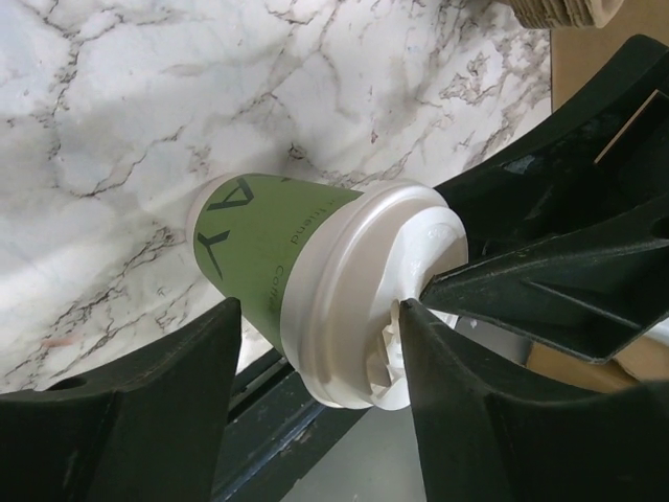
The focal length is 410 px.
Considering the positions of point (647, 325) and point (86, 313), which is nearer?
point (647, 325)

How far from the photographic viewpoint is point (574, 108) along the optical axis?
0.571 feet

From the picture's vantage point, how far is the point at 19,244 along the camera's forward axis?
0.162 m

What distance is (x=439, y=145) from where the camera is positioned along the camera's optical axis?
0.349 meters

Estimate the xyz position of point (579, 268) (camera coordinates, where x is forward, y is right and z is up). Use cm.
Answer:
(14.8, 8.8, -0.4)

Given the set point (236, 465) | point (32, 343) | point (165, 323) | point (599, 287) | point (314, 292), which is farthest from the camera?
point (236, 465)

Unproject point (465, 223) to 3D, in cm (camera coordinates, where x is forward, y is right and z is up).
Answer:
(19.8, 6.2, 1.6)

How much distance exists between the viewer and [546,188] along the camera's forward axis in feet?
0.620

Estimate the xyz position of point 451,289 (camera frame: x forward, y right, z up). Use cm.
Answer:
(15.2, 4.2, -1.2)

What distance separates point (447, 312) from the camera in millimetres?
162

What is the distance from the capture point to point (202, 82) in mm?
191

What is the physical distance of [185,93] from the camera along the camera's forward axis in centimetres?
18.7

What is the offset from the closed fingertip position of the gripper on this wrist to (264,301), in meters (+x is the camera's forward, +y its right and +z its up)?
(0.007, -0.021, 0.001)

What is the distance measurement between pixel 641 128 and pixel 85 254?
250 millimetres

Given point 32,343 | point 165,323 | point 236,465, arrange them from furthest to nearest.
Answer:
point 236,465 → point 165,323 → point 32,343

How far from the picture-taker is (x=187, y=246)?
215mm

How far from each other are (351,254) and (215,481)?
247mm

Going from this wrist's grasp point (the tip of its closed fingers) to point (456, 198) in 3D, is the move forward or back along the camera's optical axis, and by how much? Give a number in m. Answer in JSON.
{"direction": "forward", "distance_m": 0.037}

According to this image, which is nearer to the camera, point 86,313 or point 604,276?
point 604,276

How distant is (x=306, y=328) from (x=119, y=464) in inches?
2.93

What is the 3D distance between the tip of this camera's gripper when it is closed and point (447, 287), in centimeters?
4.8

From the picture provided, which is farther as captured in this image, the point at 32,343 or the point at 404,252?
the point at 32,343

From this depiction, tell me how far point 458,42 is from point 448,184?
0.195 m

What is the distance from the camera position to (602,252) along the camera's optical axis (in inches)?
5.37

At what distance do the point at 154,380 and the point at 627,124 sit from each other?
0.210 m

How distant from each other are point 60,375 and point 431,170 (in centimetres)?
29.7

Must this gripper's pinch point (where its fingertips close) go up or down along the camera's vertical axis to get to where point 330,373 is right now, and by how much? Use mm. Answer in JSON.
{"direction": "down", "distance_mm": 22}
